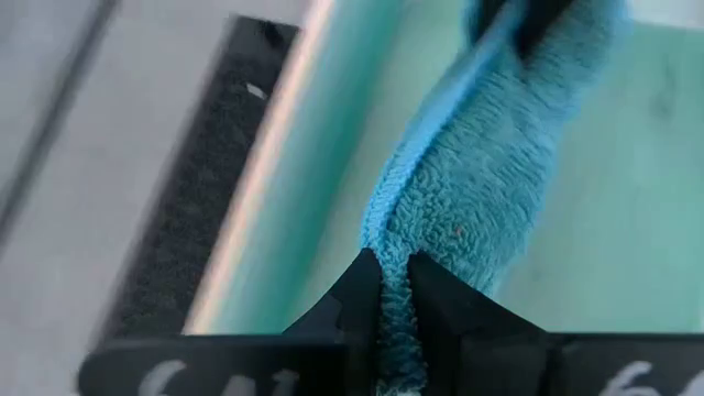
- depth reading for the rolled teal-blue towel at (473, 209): 11.0 cm
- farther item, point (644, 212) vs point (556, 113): Point (644, 212)
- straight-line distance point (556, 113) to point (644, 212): 7.2 cm
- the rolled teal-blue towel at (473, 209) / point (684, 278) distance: 11.2 cm
